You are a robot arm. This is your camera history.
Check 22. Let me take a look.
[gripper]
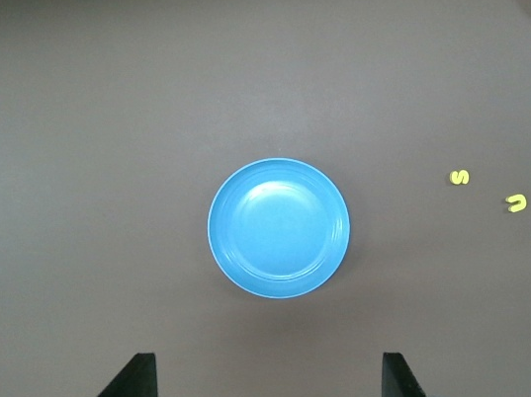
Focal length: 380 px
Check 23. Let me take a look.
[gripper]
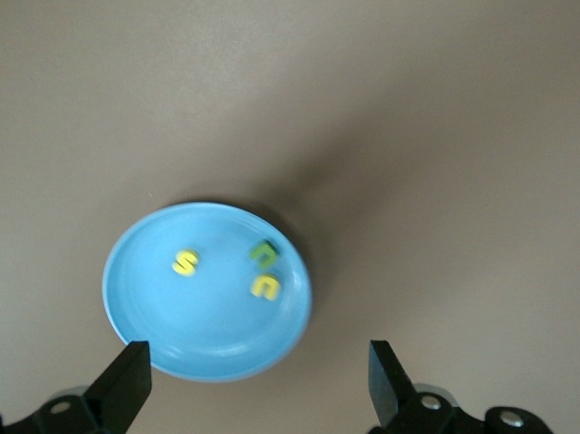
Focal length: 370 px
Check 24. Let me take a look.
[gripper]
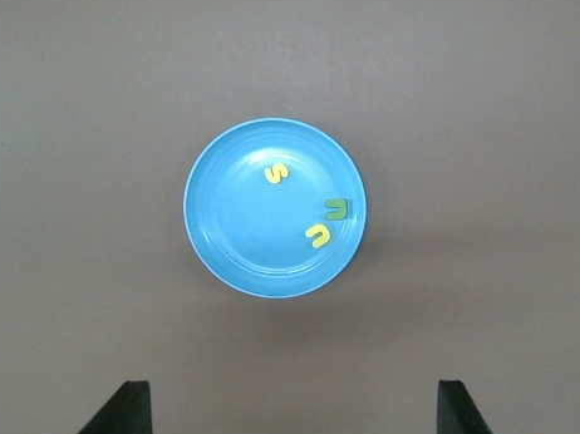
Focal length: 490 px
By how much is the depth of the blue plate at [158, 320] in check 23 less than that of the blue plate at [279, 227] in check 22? 172 mm.
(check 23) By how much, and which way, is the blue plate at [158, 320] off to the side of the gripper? Left by 119 mm.
